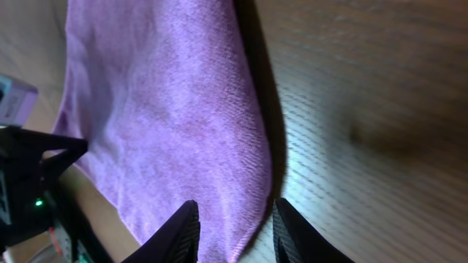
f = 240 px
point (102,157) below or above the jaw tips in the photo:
above
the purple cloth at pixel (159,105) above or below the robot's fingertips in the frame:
above
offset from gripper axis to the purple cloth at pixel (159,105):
left by 0.056 m, up by 0.012 m
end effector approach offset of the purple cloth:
0.103 m
